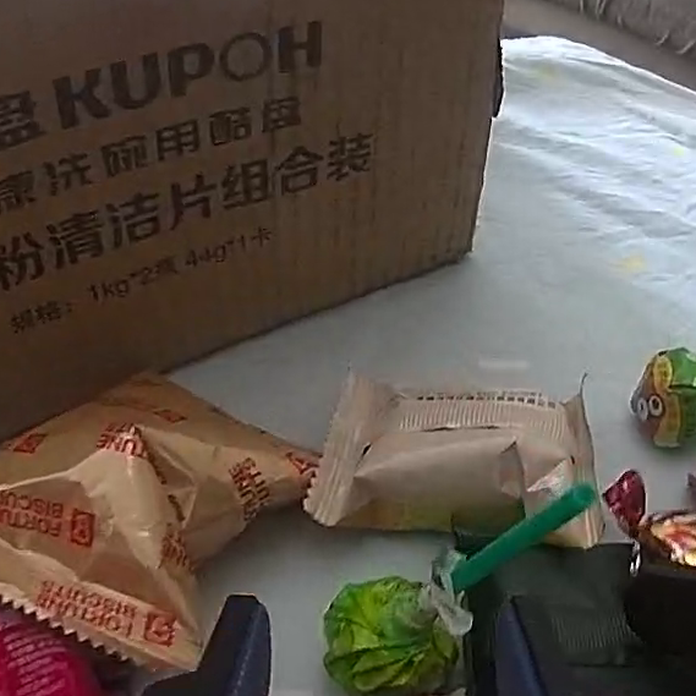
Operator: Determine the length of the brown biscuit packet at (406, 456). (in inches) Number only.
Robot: 2.3
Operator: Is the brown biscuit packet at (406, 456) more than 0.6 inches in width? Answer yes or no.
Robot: yes
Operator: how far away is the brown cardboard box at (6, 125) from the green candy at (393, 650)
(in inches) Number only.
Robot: 5.1
